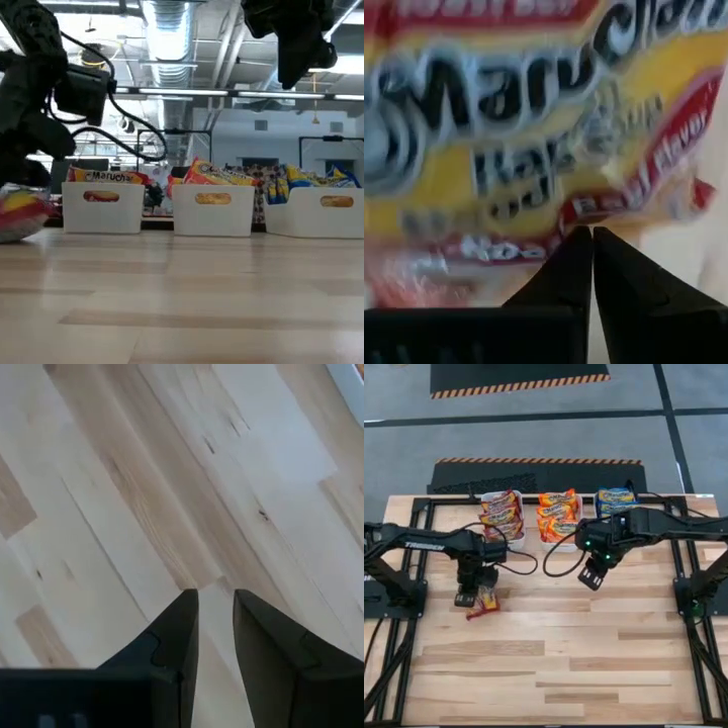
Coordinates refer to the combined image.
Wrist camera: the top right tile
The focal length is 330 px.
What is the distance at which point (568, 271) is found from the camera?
73 mm

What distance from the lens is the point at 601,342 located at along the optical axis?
0.19 meters

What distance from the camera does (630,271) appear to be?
0.07 meters

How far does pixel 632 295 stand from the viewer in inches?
2.51

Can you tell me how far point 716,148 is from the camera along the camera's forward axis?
0.490 ft

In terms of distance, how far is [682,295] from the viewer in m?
0.06

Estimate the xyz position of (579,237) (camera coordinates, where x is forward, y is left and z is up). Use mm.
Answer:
(95, -10, -16)

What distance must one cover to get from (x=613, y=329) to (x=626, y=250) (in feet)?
0.06

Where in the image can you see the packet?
[517,121]

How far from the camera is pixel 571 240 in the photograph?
0.305 ft

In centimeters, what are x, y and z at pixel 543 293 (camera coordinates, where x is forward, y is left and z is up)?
(6.3, 0.0, -2.2)

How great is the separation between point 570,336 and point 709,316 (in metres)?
0.02

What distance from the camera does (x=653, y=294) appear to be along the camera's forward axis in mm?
62

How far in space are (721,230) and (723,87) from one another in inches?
3.18
